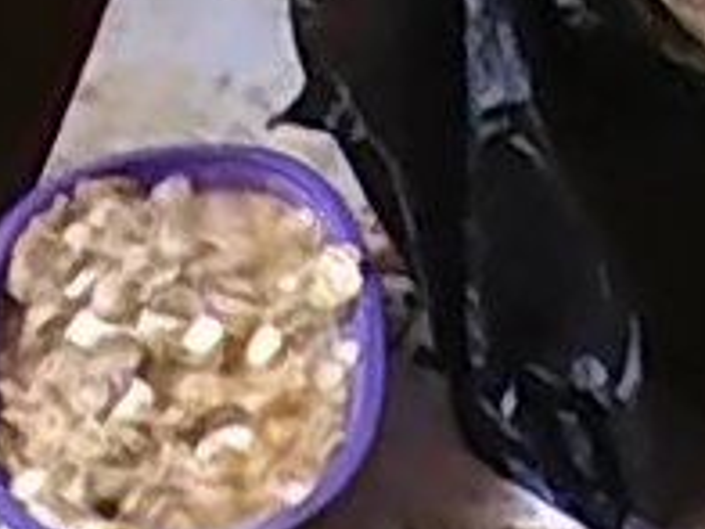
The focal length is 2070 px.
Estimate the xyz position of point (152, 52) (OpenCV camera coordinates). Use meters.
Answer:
(-0.135, -0.144, 1.411)

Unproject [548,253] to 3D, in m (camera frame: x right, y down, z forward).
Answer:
(0.096, -0.005, 1.007)

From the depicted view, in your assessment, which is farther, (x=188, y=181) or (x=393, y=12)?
(x=188, y=181)

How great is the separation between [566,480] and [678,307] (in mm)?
105

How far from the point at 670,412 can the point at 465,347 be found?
10.9 cm

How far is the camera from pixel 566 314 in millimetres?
1016

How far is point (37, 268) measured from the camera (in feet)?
3.77

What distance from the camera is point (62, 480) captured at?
1.04 m

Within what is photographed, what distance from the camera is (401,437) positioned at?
3.655 feet

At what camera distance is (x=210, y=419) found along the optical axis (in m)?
1.06

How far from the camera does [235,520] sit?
1020 millimetres

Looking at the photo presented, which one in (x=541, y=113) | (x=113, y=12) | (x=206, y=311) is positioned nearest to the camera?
(x=541, y=113)

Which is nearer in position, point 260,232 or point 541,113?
point 541,113

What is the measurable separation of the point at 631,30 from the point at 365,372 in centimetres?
22.4

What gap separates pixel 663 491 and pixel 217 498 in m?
0.22

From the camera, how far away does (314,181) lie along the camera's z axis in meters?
1.19

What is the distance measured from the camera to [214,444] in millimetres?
1052

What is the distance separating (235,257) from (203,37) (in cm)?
30.0

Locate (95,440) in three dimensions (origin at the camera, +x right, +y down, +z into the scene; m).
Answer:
(-0.129, 0.088, 1.061)

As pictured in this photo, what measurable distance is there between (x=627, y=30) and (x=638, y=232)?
102 millimetres

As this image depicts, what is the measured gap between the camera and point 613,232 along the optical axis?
100.2 cm

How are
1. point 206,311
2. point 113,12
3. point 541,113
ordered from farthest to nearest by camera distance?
1. point 113,12
2. point 206,311
3. point 541,113
